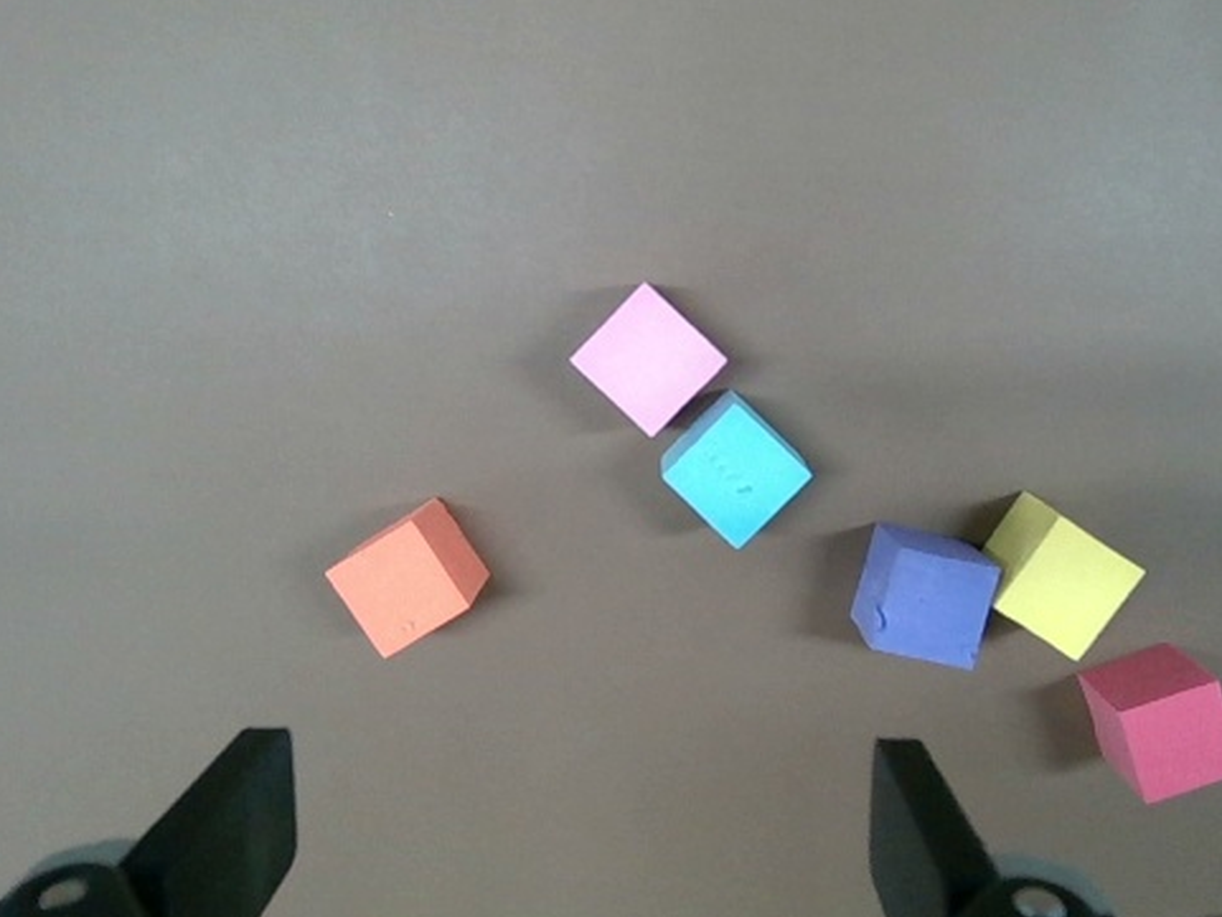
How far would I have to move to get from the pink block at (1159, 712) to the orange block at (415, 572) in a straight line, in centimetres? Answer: About 43.1 centimetres.
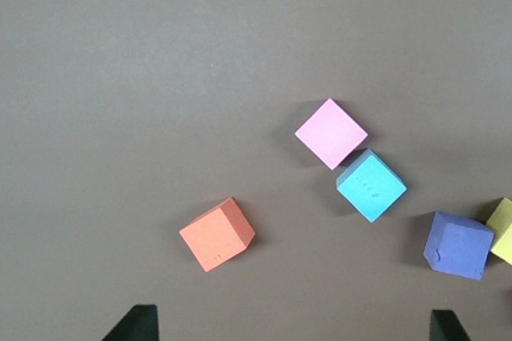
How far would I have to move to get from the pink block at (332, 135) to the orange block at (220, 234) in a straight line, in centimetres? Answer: About 18.0 centimetres.
